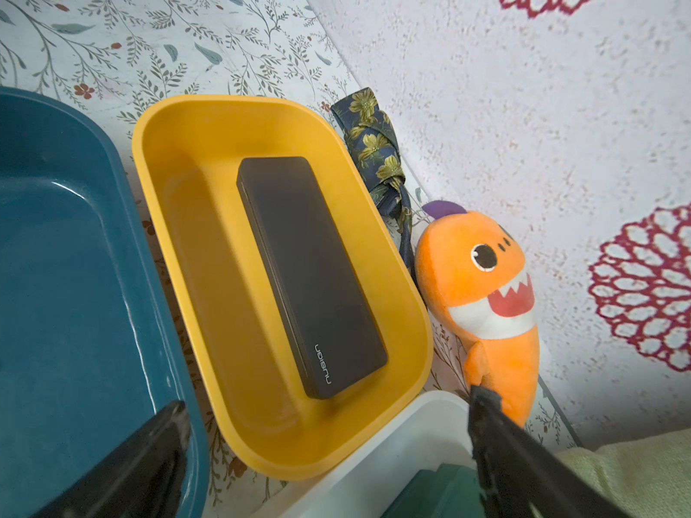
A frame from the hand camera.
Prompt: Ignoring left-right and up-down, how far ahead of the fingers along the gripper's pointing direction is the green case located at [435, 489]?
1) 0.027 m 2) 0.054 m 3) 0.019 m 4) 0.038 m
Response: 2

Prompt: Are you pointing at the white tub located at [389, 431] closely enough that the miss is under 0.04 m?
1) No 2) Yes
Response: 1

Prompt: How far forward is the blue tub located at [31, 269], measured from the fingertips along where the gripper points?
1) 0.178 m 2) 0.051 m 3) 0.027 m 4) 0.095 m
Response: 4

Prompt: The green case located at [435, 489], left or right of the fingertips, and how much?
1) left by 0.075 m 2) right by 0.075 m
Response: 2

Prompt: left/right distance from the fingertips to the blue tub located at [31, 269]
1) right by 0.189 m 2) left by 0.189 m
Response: 2

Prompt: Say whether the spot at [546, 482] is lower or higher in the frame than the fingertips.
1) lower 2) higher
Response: 1

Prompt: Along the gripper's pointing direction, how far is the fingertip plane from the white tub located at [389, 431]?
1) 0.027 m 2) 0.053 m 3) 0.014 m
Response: 2

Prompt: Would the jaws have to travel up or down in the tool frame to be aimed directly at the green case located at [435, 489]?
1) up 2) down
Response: 2

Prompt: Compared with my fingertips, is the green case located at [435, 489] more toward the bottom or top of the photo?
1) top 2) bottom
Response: 2

